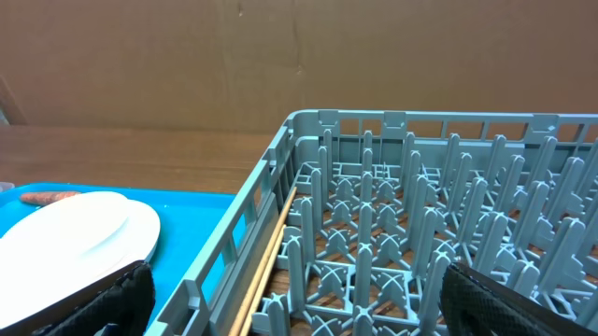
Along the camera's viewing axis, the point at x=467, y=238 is 315 mm out.
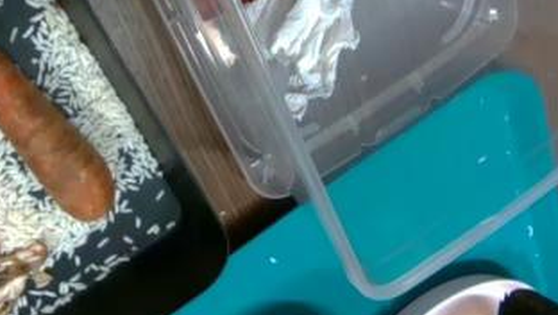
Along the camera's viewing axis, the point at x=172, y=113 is 285 mm out.
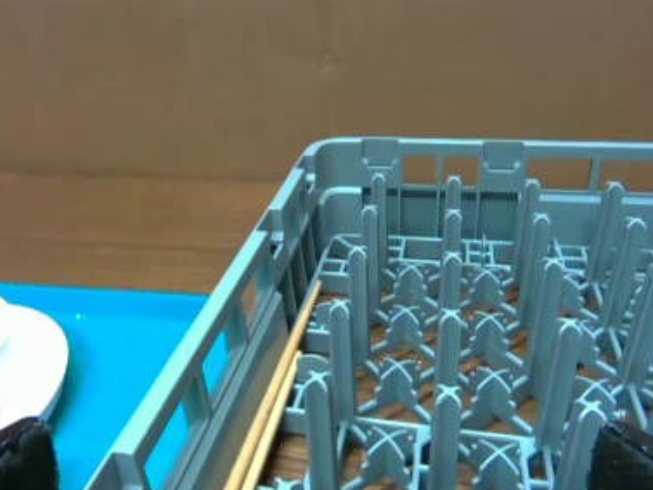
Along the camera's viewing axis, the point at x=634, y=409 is 307 mm out.
